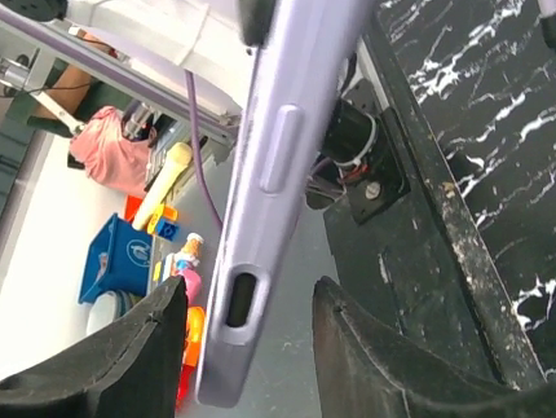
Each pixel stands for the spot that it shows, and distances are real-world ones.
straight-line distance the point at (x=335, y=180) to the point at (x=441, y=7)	8.8 in
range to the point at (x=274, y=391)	21.2 in
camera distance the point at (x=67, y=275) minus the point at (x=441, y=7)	77.1 in
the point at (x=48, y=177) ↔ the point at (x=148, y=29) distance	103.7 in
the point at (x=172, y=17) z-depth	17.2 in
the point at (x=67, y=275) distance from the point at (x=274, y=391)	89.2 in
